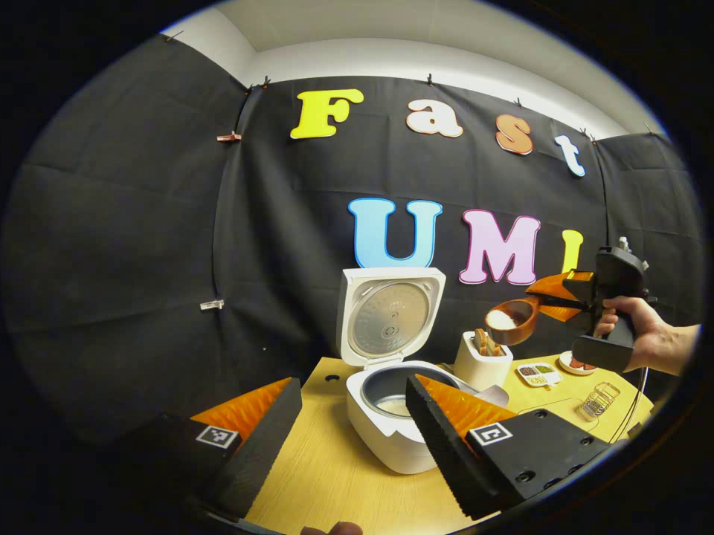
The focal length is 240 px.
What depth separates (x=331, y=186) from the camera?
797 mm

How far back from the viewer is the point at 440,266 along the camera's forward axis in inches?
31.58

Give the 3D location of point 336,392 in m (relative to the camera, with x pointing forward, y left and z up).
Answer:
(0.603, 0.056, -0.414)

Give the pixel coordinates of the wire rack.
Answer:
(597, 402)

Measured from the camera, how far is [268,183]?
0.787m

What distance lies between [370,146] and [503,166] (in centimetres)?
54.0

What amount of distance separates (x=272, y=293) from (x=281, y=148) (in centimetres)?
64.2

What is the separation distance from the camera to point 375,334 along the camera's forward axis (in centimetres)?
49.2

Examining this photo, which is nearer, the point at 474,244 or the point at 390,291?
the point at 390,291

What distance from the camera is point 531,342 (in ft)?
2.550

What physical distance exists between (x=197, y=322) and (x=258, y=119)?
3.120 ft

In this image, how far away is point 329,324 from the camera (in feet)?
2.726

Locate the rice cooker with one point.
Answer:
(391,416)

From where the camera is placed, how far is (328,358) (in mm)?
833

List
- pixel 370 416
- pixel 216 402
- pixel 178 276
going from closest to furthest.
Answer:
pixel 370 416 → pixel 178 276 → pixel 216 402

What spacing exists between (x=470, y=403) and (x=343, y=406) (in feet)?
1.845

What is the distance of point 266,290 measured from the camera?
32.60 inches

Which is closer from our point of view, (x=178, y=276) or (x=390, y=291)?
(x=390, y=291)

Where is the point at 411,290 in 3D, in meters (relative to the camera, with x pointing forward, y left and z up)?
(0.488, -0.115, -0.054)
